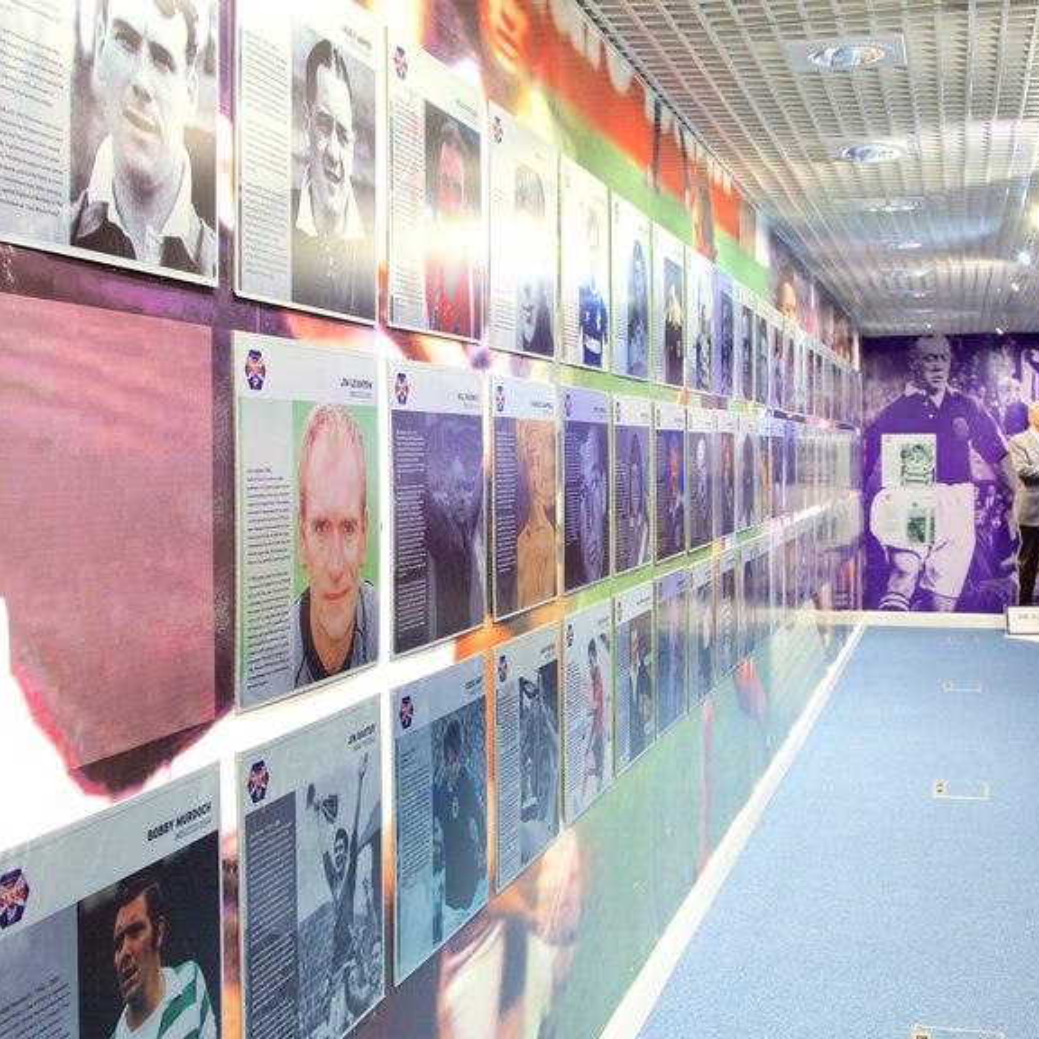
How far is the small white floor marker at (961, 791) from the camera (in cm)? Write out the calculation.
Opposite edges: (932, 790), (990, 791)
Real size across the view: about 24.3 cm
Size in pixels = sqrt((990 - 932)^2 + (791 - 790)^2) = 58 px
Focal length: about 1270 px
Distance from the camera = focal length * real size / size in pixels = 1270 * 24.3 / 58 = 532.1 cm
